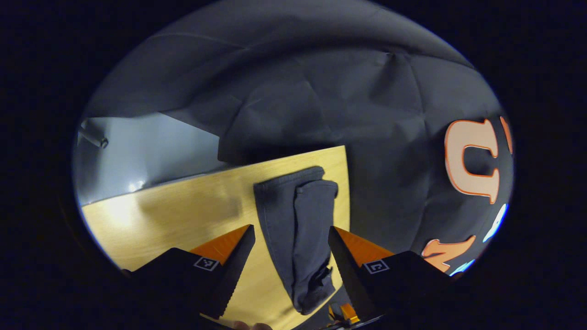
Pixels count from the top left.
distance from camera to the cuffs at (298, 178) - 11.9 in
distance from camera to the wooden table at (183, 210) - 5.4 in
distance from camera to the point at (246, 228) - 5.2 in
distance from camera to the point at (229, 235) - 4.4 in
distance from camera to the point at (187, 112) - 21.6 in
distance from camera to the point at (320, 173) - 14.6 in
